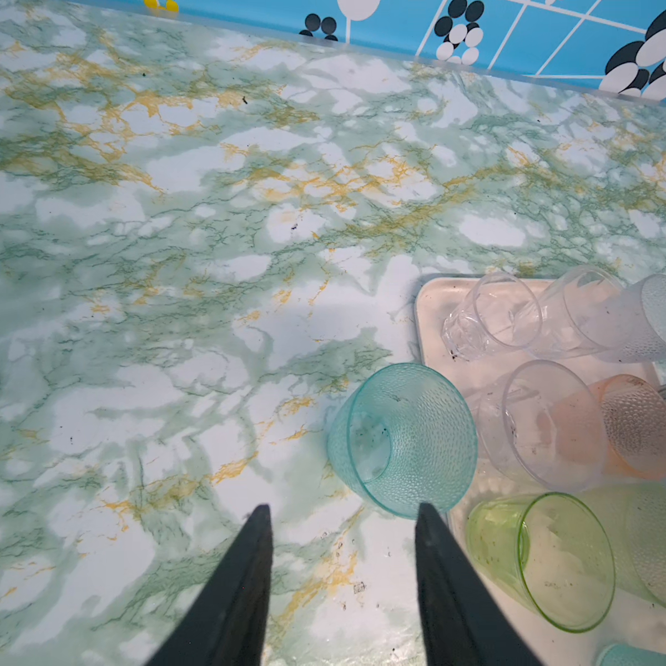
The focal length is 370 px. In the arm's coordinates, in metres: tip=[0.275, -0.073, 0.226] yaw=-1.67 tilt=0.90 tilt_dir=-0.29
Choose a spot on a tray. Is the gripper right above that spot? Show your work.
Tray: at (642, 625)
Where the gripper would land: (271, 498)
Offset right in the picture ≈ 0.312 m
Offset up in the picture ≈ -0.097 m
Picture right, in the arm's axes = (cos(yaw), sin(yaw)) = (cos(-1.67), sin(-1.67)) = (-0.099, -0.995)
Picture up, in the arm's axes = (-sin(yaw), cos(yaw)) = (0.995, -0.099)
Move = offset right × picture right + offset up × picture up = 0.312 × (-0.099, -0.995) + (-0.097) × (0.995, -0.099) = (-0.127, -0.301) m
Target = tip + move = (0.275, -0.073) + (-0.127, -0.301) = (0.148, -0.374) m
Length of the move = √((-0.127)² + (-0.301)²) = 0.327 m
Lined up (within 0.02 m)? 0.327 ≥ 0.02, so no
